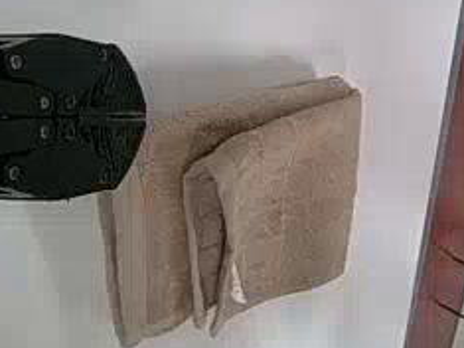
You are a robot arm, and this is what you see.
Confirm or deny: the towel at (226, 214) is wider than 0.41 m.
(1) No (2) Yes
1
the depth at the towel at (226, 214)?
(1) 0.279 m (2) 0.865 m (3) 0.491 m
1
